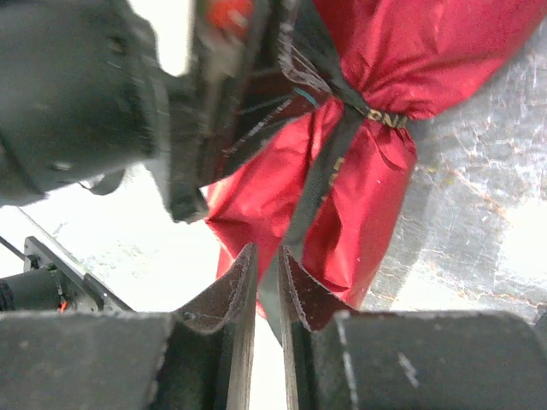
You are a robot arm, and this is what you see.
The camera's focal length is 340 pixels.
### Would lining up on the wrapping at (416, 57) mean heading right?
Yep.

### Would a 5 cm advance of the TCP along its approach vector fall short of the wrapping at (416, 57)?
Yep.

